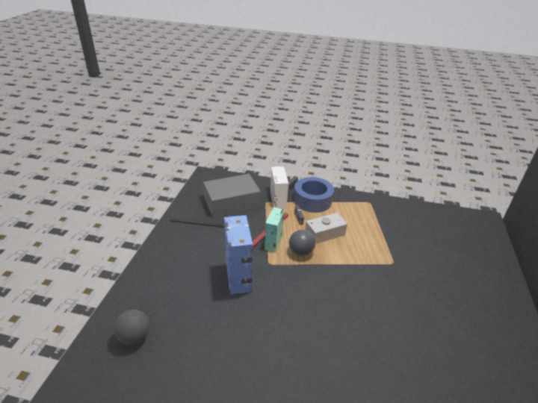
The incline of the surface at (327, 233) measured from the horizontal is 89 degrees.
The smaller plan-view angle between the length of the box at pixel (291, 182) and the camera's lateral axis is 55 degrees.
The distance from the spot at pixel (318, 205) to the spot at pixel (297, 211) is 0.07 metres.
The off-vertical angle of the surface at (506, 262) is 90 degrees.
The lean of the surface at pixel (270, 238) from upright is 0 degrees.
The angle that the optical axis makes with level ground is 37 degrees.
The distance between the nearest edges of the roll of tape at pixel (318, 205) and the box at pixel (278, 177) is 0.03 metres.
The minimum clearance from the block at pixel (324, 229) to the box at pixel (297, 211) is 0.03 metres.
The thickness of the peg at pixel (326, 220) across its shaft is 0.02 metres.
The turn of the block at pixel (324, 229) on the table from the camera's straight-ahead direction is 65 degrees.
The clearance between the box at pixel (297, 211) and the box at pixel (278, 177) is 0.03 metres.
